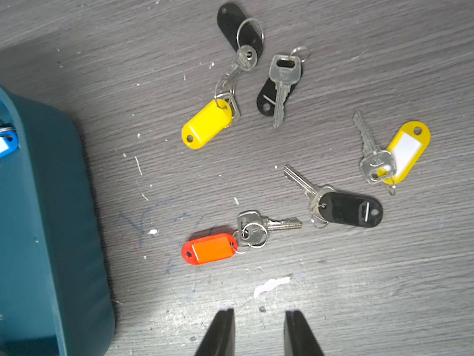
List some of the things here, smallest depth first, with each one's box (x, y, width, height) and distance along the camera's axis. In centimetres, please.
key with orange tag: [377, 121, 54, 74], 20.2 cm
key with yellow tag: [353, 111, 43, 73], 20.7 cm
key with black tag: [269, 55, 33, 73], 21.2 cm
key with black tag: [284, 165, 99, 63], 21.3 cm
key with black tag: [256, 46, 55, 71], 21.8 cm
key with yellow tag: [181, 92, 59, 57], 21.9 cm
key with black tag: [224, 45, 34, 35], 22.1 cm
key with orange tag: [181, 233, 57, 32], 22.5 cm

